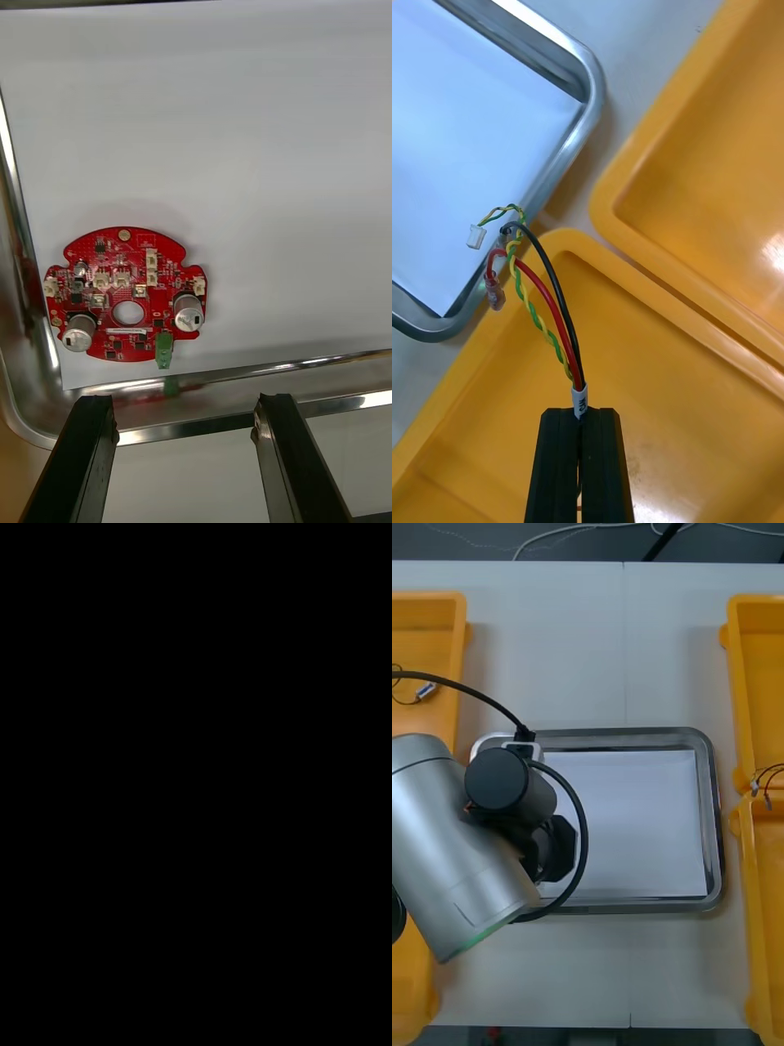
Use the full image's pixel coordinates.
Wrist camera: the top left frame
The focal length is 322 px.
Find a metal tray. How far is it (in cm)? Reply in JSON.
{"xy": [245, 418], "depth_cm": 18.8}
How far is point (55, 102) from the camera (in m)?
0.165
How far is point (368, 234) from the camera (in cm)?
19.9
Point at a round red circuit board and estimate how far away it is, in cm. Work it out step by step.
Position in the image: (123, 294)
Edge pixels: (43, 283), (205, 305)
Size in pixels = √((205 − 43)² + (305 − 283)²) = 163 px
Physical size ≈ 9.1 cm
Depth = focal length × physical size ÷ size in pixels = 322 × 9.1 ÷ 163 = 18.0 cm
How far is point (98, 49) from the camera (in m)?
0.161
